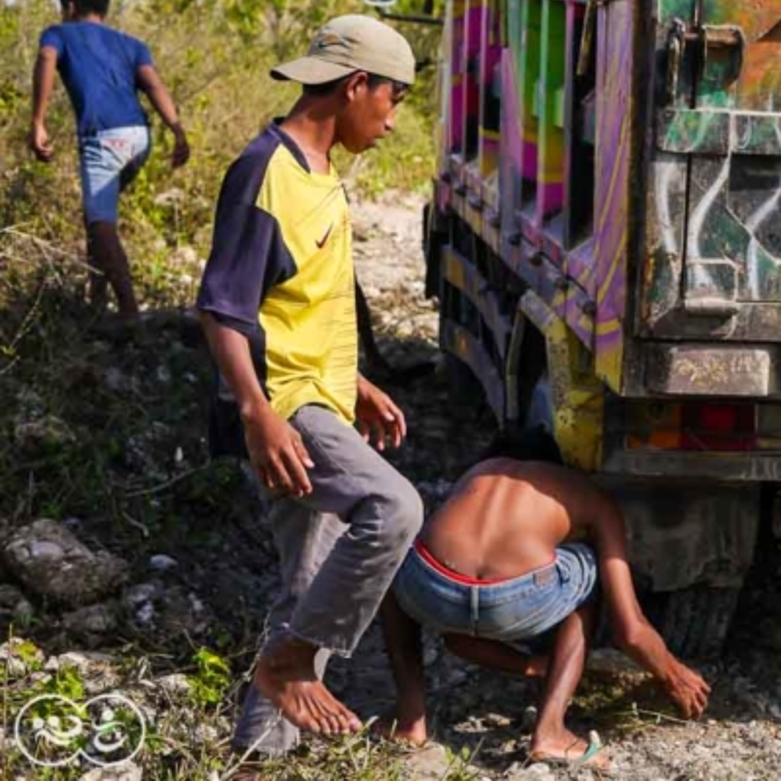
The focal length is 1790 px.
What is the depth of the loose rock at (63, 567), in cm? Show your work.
Opposite edges: (11, 534), (112, 592)
True size ~ 31.1 cm
Size in pixels = sqrt((112 - 11)**2 + (592 - 534)**2) = 116 px
Distance from the camera = focal length * true size / size in pixels = 1790 * 31.1 / 116 = 479.9 cm
